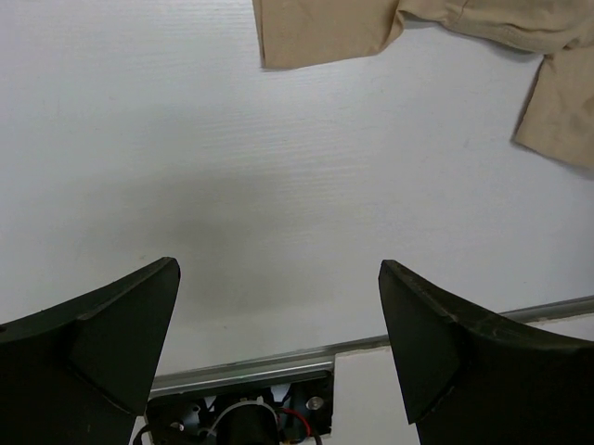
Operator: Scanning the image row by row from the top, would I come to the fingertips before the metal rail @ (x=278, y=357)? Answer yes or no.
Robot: Yes.
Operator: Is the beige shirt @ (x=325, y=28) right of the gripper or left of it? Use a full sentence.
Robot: To center on the beige shirt @ (x=325, y=28), the arm must translate right.
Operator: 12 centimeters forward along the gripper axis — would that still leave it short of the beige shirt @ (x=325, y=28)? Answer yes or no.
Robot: Yes.
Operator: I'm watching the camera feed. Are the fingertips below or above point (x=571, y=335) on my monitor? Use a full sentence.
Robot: The fingertips appear above point (x=571, y=335) in the photo.
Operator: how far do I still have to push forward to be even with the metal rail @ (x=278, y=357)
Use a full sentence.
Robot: Ignoring sideways offset, the metal rail @ (x=278, y=357) is ahead of the fingertips along the approach axis by 0.054 meters.
